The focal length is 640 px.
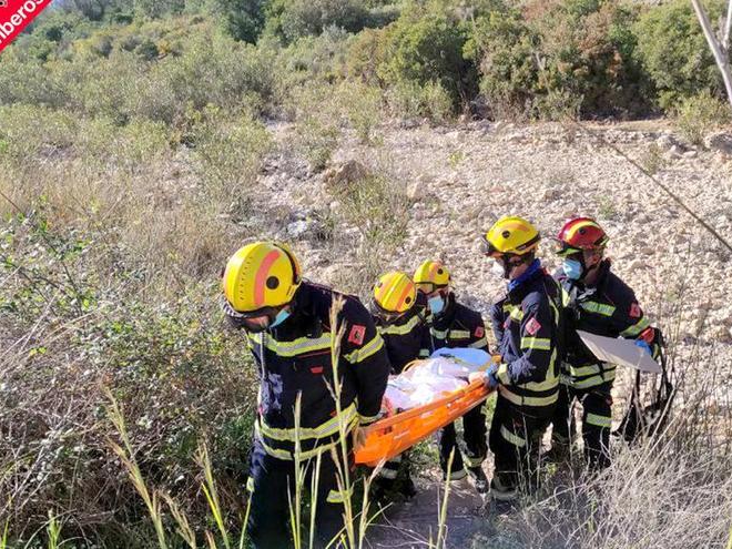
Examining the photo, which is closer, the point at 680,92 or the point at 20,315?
the point at 20,315

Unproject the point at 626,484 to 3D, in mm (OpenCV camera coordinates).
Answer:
(981, 791, 2387)

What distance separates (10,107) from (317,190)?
22.9 feet

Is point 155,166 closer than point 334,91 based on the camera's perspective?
Yes

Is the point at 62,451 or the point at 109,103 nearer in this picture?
the point at 62,451

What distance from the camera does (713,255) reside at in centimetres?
624

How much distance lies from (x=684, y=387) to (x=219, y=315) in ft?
8.51

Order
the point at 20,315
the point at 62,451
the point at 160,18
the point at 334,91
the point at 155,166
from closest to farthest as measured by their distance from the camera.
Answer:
the point at 62,451 < the point at 20,315 < the point at 155,166 < the point at 334,91 < the point at 160,18

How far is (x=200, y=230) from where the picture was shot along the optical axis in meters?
6.50

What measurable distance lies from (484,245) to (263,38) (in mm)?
23462

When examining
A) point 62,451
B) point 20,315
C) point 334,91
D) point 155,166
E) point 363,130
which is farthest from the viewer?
point 334,91

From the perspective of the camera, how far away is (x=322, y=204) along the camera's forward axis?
8712mm

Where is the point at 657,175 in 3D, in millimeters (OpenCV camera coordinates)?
(4115, -1395, 8935)

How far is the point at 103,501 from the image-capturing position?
3.01m

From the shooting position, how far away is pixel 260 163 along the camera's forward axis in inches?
372

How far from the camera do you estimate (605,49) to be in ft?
43.7

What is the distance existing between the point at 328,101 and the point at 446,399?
1019 centimetres

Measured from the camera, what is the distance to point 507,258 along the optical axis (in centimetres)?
321

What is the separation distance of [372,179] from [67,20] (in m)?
36.4

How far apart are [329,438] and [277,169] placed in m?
8.27

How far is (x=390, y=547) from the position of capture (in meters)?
3.17

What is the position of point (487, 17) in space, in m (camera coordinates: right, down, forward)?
(2.46, -5.20, 12.83)

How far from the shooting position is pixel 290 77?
1608 centimetres
